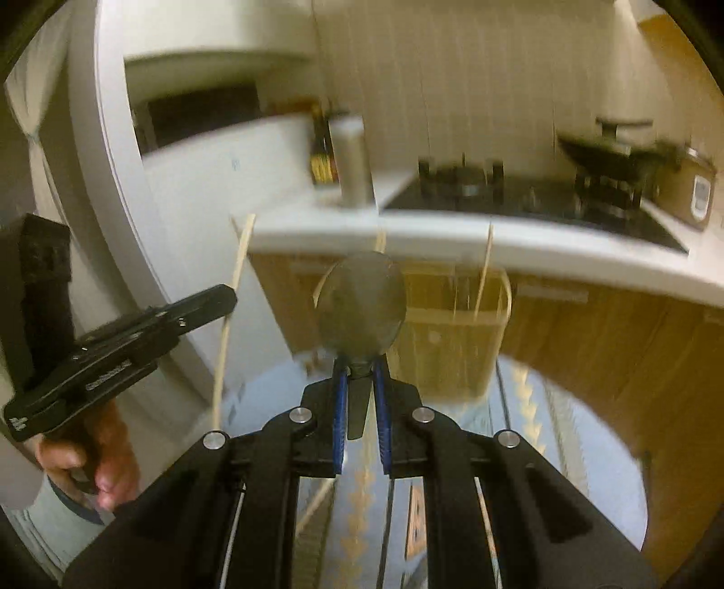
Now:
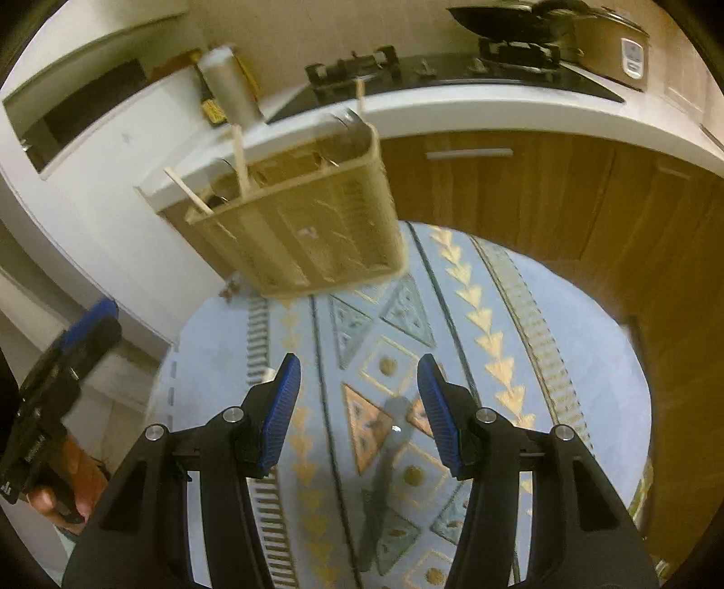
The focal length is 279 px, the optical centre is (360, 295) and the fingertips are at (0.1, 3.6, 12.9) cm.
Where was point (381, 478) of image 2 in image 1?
[423, 566]
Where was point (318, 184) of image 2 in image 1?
[460, 326]
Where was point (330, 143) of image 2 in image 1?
[463, 279]
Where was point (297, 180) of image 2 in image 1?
[441, 314]
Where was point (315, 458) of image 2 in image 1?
[368, 538]
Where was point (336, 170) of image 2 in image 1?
[479, 320]
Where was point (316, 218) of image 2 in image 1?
[440, 346]
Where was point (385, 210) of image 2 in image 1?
[495, 354]
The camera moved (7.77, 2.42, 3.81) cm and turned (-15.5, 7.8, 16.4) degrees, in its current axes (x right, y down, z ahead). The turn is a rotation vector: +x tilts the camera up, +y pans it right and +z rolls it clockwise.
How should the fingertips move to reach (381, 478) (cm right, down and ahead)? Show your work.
Same point in image 1: (423, 566)
Lens distortion: too large to triangulate
Estimated depth: about 19.8 cm
Right of the camera: about 1.8 cm
Down from the camera: about 15.3 cm
From the fingertips = (right, down, depth) - fingertips = (1.8, 15.3, 19.8) - (0.1, 3.6, 12.9) = (1.7, 11.7, 6.9) cm
Would closing now pinch that exact spot? no
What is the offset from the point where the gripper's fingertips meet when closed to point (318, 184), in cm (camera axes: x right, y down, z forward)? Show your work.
Same point in image 1: (460, 326)
Lens distortion: too large to triangulate
Estimated depth: about 19.5 cm
Right of the camera: about -3.1 cm
Down from the camera: about -8.3 cm
From the fingertips = (right, down, depth) - fingertips = (-3.1, -8.3, 19.5) - (0.1, 3.6, 12.9) = (-3.2, -11.9, 6.6) cm
Would closing now pinch that exact spot? no
